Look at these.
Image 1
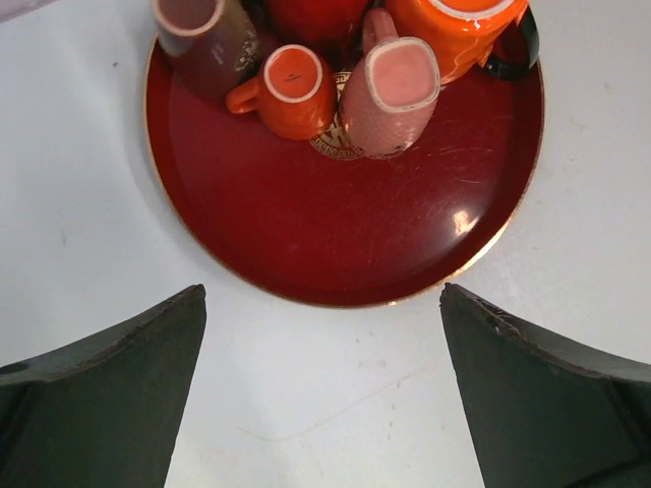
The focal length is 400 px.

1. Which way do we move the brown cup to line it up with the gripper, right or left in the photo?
right
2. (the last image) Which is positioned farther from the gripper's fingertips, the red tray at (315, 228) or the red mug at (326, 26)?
the red mug
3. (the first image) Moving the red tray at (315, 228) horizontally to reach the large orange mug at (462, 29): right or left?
right
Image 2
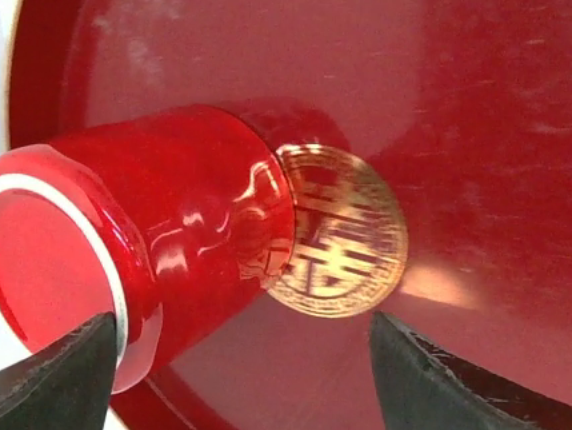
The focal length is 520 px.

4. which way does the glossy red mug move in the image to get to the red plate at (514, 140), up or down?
up
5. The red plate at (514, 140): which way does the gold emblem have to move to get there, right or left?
right
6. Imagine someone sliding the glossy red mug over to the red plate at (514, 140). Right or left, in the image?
right
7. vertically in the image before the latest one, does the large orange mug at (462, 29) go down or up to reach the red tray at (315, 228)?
down
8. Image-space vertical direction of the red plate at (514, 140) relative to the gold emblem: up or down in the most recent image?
up
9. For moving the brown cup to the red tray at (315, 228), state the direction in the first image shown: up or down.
down
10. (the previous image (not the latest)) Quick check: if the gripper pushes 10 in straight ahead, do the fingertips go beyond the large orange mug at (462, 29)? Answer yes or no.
yes
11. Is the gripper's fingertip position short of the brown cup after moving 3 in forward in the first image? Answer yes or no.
yes
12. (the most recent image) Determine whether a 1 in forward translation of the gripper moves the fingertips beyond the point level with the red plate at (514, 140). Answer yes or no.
no
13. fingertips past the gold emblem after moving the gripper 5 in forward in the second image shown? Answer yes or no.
yes
